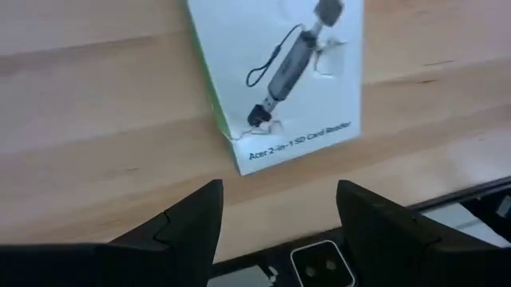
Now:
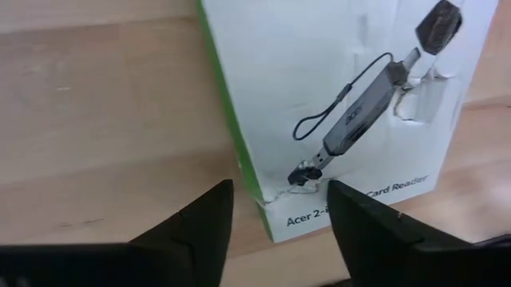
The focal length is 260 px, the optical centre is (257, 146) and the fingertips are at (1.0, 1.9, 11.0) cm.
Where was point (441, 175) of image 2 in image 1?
[362, 123]
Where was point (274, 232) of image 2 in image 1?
[240, 165]
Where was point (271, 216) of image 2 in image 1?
[237, 150]
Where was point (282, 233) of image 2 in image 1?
[246, 166]
